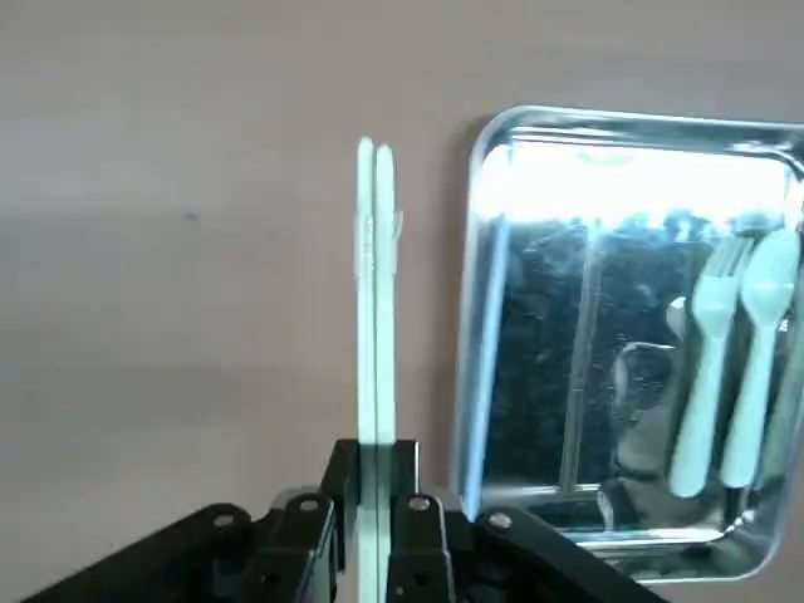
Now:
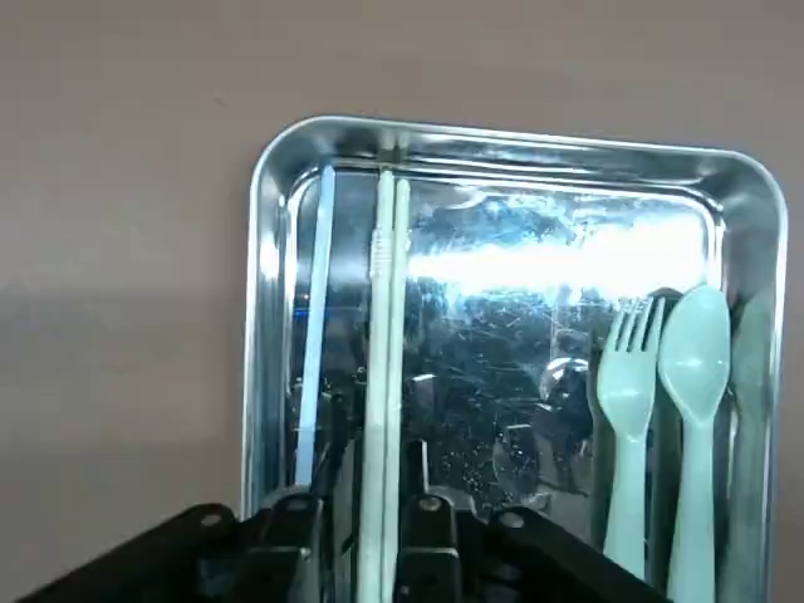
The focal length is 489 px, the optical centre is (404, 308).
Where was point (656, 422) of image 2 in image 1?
[733, 328]
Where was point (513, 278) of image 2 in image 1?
[637, 221]
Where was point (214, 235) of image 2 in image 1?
[422, 189]
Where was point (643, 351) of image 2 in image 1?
[730, 276]
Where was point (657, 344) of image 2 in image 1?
[741, 272]
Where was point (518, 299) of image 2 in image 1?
[643, 238]
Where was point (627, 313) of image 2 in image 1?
[722, 249]
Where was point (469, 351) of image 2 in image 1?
[601, 275]
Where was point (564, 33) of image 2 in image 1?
[693, 20]
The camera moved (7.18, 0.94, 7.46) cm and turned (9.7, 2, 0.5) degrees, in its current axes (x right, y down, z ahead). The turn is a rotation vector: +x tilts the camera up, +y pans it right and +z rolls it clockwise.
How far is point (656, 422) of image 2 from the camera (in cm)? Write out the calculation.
Match in image 1: (733, 328)
Lens distortion: small
Without the rotation = (733, 328) rotated by (-9.7, -2, -0.5) degrees = (716, 408)
Shift in x = 716 − 656 = 60 px
Pixels from centre = 716 − 404 = 312 px
Depth = (focal length × move right − pixels from centre × move ahead) ÷ shift = (489 × 7.18 − 312 × 7.46) ÷ 60 = (3511.02 − 2327.52) ÷ 60 = 1183.5 ÷ 60 = 19.7 cm
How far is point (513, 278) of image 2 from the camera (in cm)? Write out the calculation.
Match in image 1: (637, 221)
Lens distortion: small
Without the rotation = (637, 221) rotated by (-9.7, -2, -0.5) degrees = (613, 304)
Shift in x = 613 − 513 = 100 px
Pixels from centre = 613 − 404 = 209 px
Depth = (focal length × move right − pixels from centre × move ahead) ÷ shift = (489 × 7.18 − 209 × 7.46) ÷ 100 = (3511.02 − 1559.14) ÷ 100 = 1951.88 ÷ 100 = 19.5 cm
